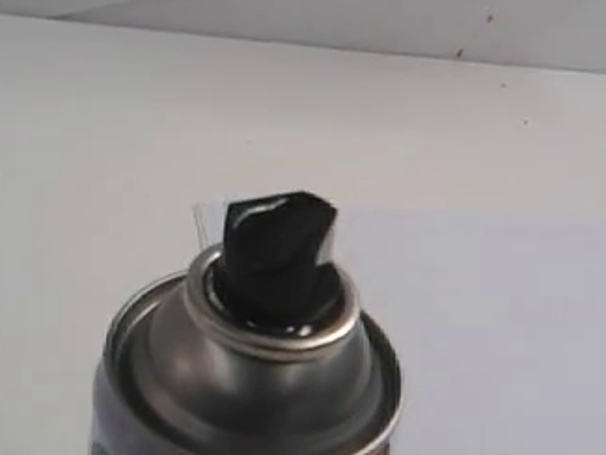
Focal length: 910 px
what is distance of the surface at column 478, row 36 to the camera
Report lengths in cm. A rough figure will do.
65 cm
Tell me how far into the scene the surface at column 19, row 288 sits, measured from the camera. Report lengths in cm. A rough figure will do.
38 cm
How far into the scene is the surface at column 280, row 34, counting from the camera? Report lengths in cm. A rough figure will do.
62 cm
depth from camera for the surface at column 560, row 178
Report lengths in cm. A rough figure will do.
54 cm
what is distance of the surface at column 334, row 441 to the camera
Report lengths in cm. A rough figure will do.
16 cm
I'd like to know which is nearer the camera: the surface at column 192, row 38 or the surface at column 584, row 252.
the surface at column 584, row 252
